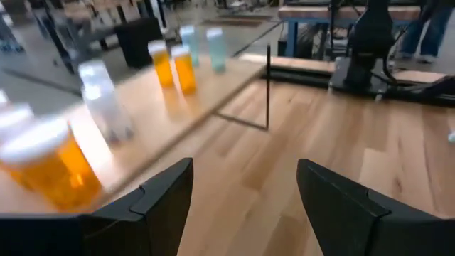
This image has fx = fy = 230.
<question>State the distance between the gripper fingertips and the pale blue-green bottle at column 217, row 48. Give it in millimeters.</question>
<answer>Something like 340 millimeters.</answer>
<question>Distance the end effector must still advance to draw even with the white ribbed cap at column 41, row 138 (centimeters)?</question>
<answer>Close to 5.6 centimeters.</answer>
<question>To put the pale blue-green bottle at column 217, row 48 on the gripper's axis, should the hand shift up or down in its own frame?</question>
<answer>Go up.</answer>
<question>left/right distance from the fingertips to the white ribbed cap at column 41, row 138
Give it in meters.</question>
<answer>Around 0.146 meters to the left.</answer>
